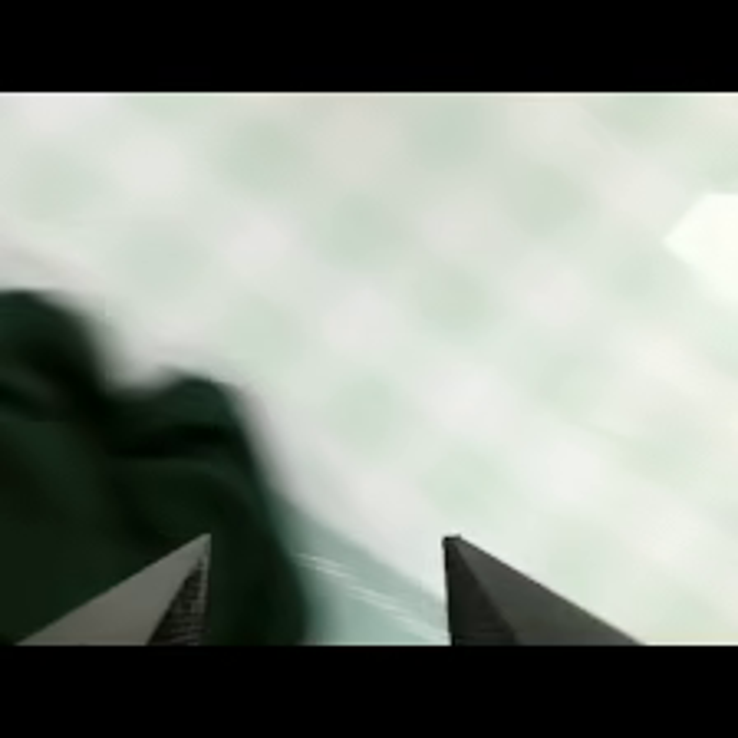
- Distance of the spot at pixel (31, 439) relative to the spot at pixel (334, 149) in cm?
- Approx. 23.6 cm
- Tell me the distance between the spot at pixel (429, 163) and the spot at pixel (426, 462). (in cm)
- Approx. 17.6 cm
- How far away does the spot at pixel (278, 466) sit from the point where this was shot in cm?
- Approx. 41.7 cm
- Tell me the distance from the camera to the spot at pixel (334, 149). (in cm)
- Approx. 44.1 cm
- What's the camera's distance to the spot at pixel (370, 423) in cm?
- Approx. 42.5 cm
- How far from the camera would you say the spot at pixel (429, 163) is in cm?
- Approx. 44.4 cm
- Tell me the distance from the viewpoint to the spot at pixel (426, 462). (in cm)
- Approx. 42.6 cm
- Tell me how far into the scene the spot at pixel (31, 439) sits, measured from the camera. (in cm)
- Approx. 39.8 cm
